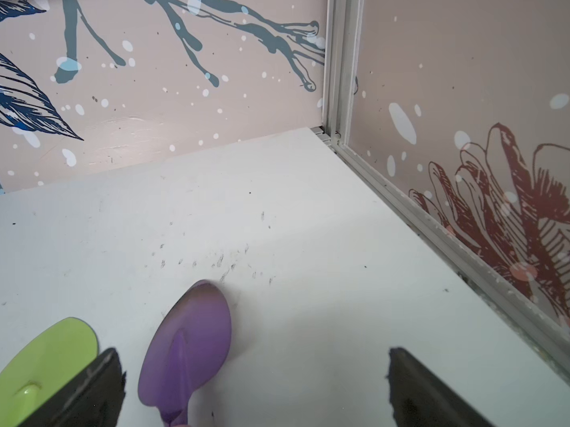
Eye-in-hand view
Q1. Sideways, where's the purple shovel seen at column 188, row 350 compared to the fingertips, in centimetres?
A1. left 4.2 cm

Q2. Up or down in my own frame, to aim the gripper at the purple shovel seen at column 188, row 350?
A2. down

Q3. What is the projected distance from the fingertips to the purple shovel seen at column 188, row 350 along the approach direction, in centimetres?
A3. 5.6 cm

